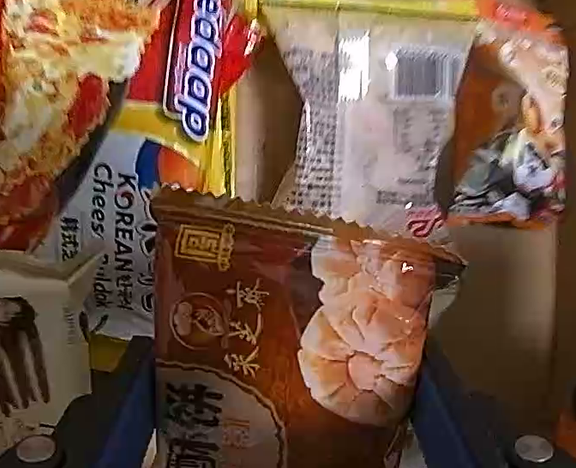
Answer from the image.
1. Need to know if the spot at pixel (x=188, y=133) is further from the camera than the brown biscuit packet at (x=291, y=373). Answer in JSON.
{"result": true}
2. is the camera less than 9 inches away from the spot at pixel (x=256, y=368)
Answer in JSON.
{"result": true}
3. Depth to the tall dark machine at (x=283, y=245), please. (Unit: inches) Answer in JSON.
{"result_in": null}
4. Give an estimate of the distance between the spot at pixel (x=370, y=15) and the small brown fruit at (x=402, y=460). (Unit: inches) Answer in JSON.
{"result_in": null}
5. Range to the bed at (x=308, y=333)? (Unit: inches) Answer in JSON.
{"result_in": null}
